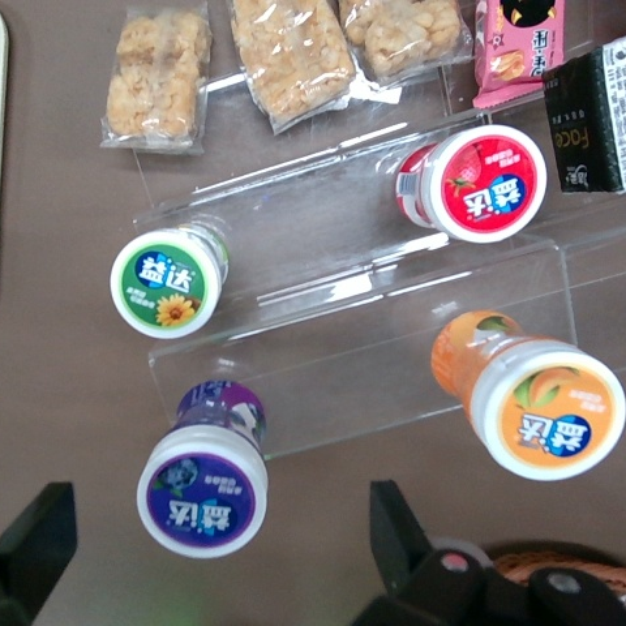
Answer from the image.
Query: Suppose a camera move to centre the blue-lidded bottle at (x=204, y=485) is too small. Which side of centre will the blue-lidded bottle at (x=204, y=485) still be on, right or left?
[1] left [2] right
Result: [1] left
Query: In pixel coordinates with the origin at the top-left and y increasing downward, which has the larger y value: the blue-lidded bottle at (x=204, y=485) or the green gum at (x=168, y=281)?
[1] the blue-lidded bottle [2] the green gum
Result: [1] the blue-lidded bottle
